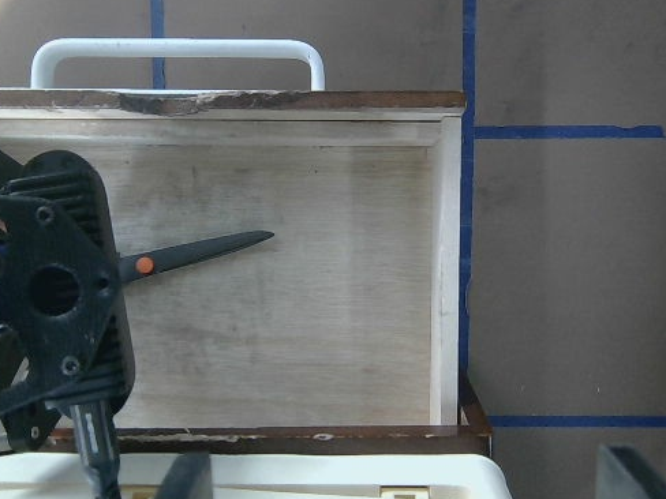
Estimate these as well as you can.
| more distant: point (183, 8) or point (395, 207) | Point (183, 8) |
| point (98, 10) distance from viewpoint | 48.8 cm |
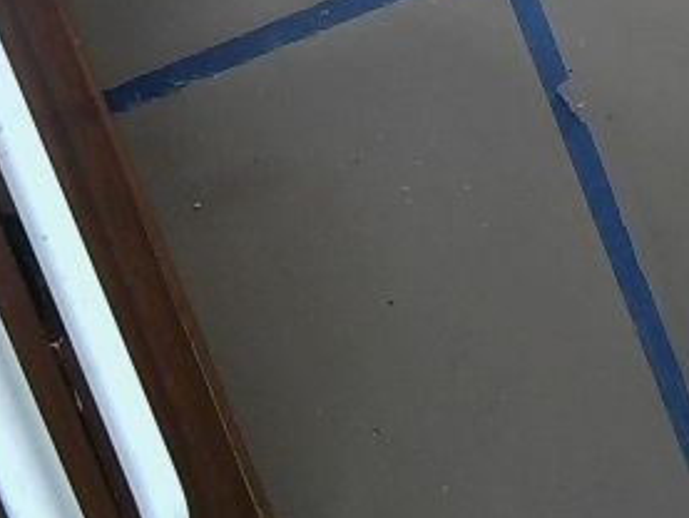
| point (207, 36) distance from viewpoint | 42.6 cm |
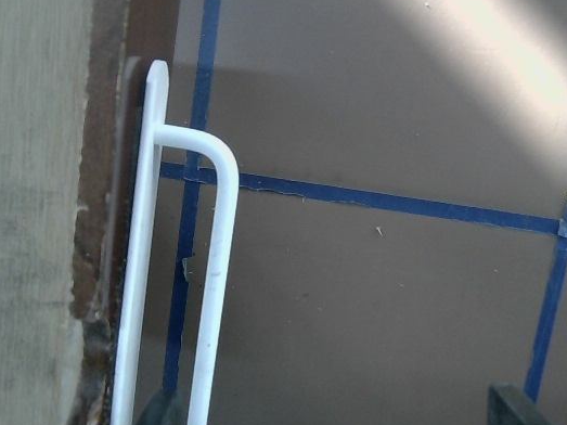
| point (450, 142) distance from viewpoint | 30.7 cm |
